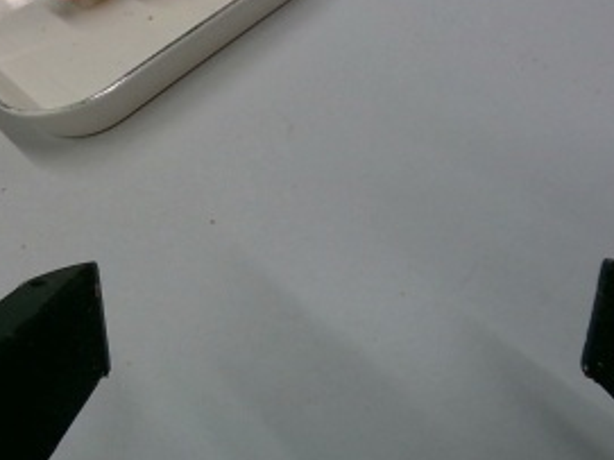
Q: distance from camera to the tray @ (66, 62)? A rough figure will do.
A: 20cm
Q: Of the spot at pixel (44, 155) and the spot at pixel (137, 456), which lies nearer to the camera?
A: the spot at pixel (137, 456)
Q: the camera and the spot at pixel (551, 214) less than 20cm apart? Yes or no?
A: yes
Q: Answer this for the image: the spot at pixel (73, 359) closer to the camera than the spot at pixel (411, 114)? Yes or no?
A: yes
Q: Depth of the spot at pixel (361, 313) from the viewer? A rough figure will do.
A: 13cm
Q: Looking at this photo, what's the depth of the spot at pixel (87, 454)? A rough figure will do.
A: 12cm
